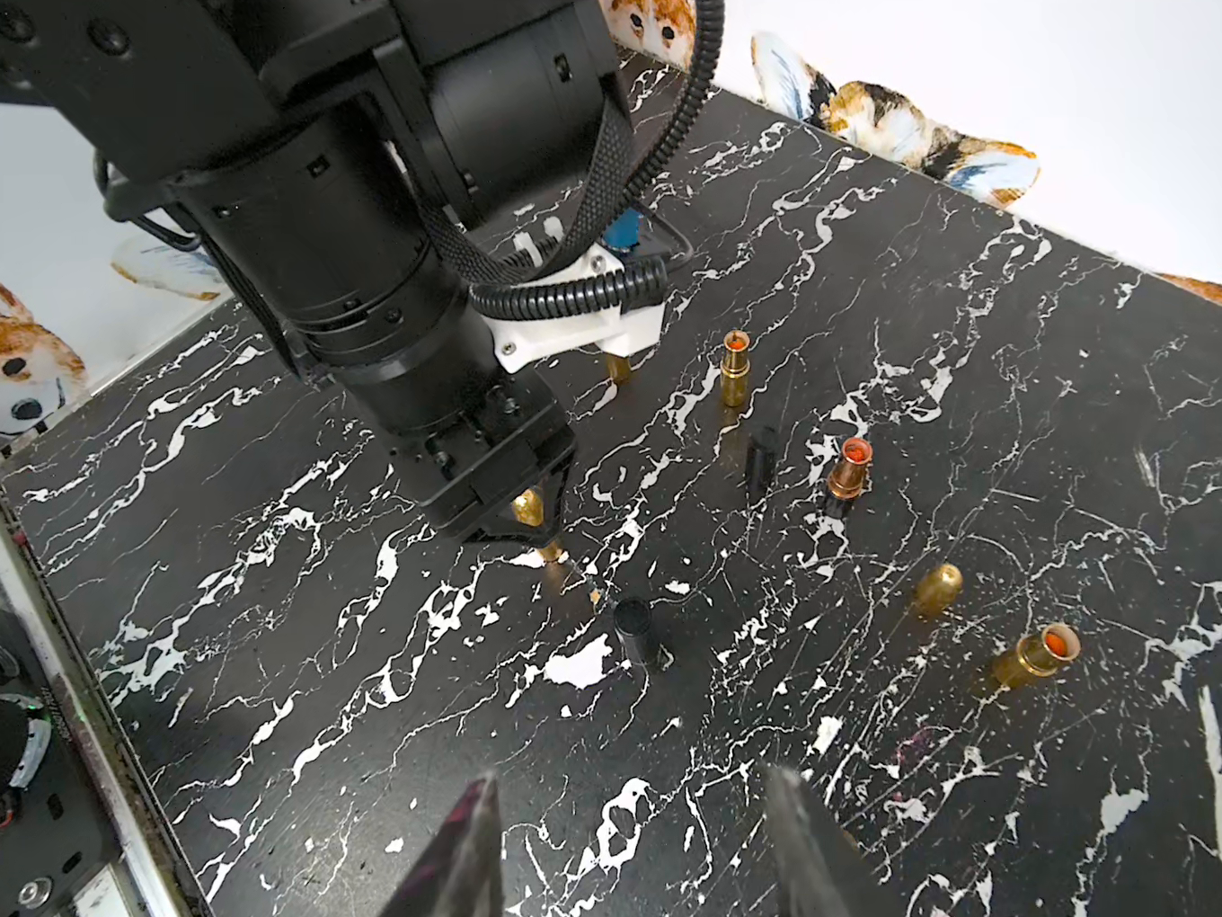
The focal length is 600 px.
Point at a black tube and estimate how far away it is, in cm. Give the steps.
Position in the image: (638, 284)
Opposite edges: (474, 307), (666, 277)
Span in pixels = sqrt((666 - 474)^2 + (307 - 277)^2) = 194 px
True span ≈ 6.1 cm
Depth = focal length * true span / span in pixels = 600 * 6.1 / 194 = 18.9 cm
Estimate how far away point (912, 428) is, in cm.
41.9
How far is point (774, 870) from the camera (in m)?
0.306
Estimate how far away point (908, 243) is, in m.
0.502
